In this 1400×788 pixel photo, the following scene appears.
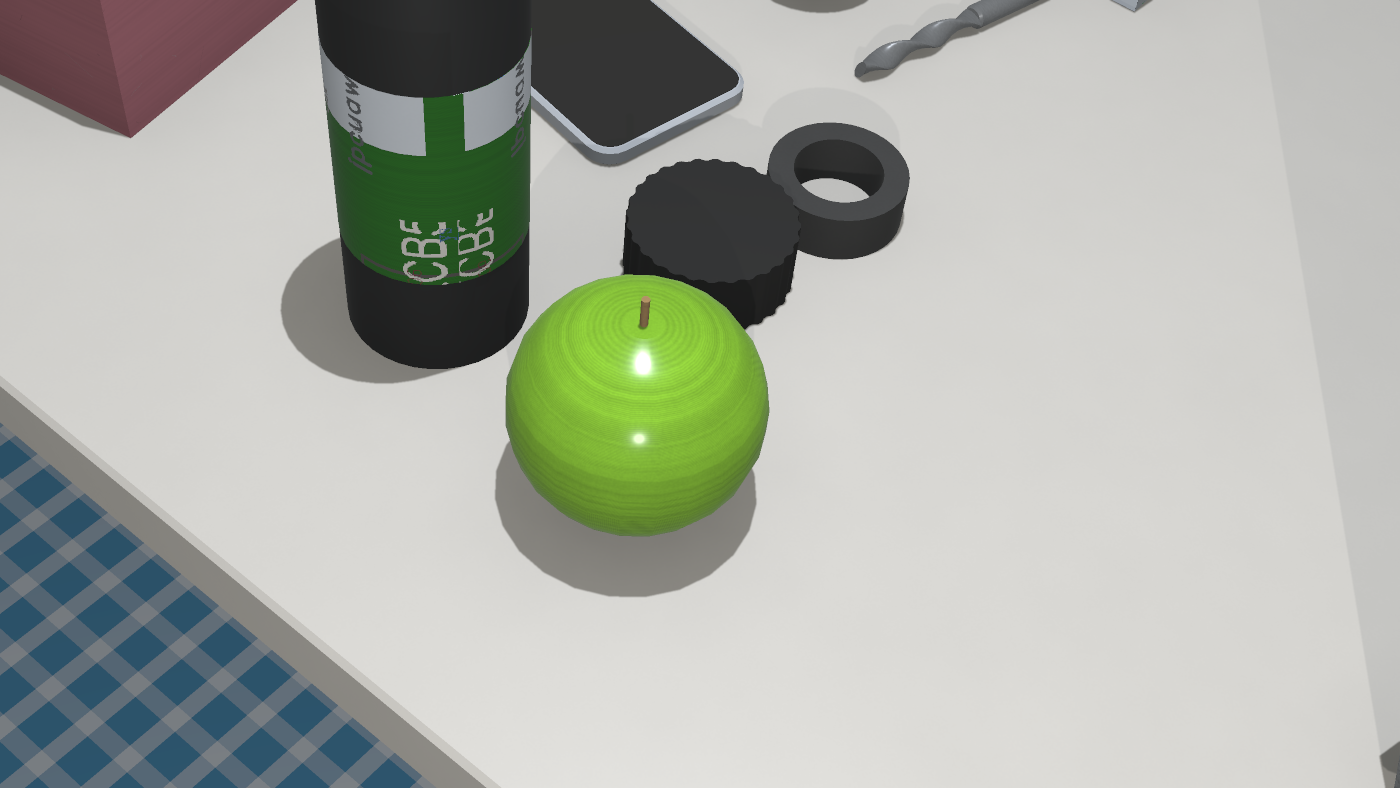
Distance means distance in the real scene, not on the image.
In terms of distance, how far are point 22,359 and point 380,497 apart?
0.13 meters

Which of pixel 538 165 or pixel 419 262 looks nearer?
pixel 419 262

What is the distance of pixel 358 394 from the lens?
567 millimetres

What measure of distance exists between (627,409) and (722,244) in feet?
0.38

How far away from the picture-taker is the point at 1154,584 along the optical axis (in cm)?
54.5

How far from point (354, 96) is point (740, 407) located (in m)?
0.14

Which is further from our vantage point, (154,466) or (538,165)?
(538,165)

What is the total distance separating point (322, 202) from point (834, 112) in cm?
19.3

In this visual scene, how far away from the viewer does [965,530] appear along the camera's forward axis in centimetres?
55.2

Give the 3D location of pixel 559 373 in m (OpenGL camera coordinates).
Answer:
(-0.039, 0.006, -0.496)

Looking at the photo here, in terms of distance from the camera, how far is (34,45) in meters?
0.62

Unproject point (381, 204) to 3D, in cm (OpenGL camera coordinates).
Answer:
(-9.3, 5.6, -52.3)

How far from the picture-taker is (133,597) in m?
1.23

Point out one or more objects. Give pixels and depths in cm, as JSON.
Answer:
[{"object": "cap", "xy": [715, 234], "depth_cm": 59.1}]

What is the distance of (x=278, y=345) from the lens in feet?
1.90

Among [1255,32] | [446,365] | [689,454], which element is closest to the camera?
[689,454]

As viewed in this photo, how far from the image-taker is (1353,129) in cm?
69.0

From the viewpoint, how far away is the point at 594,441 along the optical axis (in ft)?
1.61
